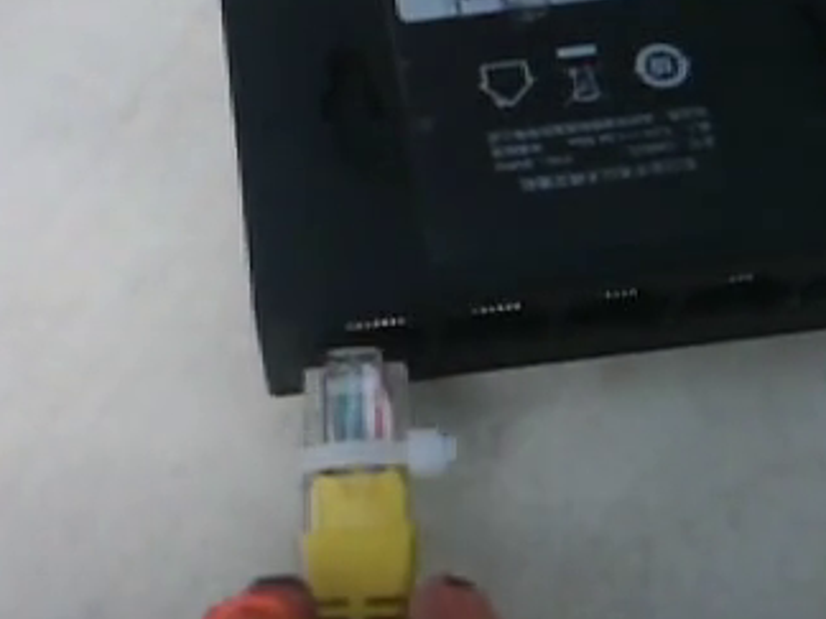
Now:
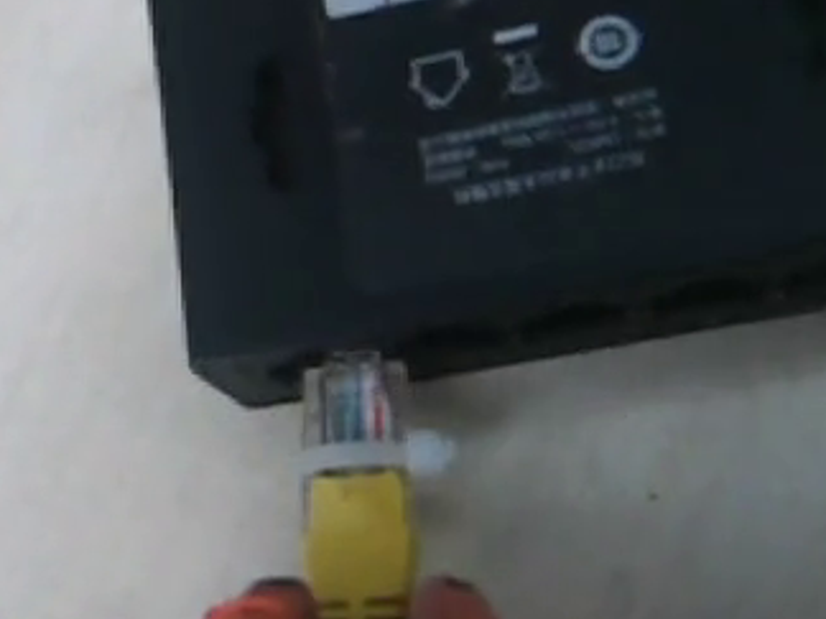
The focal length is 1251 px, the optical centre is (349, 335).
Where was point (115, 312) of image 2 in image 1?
[70, 315]
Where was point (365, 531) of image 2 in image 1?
moved
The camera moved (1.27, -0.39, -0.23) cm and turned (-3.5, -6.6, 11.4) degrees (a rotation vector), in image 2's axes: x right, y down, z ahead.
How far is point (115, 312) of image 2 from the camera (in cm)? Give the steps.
Match in image 1: (70, 315)
Lens distortion: small
With the camera's turn undone = (70, 315) rotated by (3.5, 6.6, -11.4) degrees = (211, 280)
Disparity in x = 211 - 115 = 96 px
Pixels from centre = 211 - 349 = -138 px
Depth = (focal length · move right - pixels from centre · move ahead) / disparity = (1251 · 1.27 - (-138) · (-0.23)) / 96 = (1588.77 - 31.74) / 96 = 1557.03 / 96 = 16.2 cm
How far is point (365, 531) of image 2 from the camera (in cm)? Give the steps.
Match in image 1: it moved, so can't triangulate
Estimated depth ≈ 11.4 cm
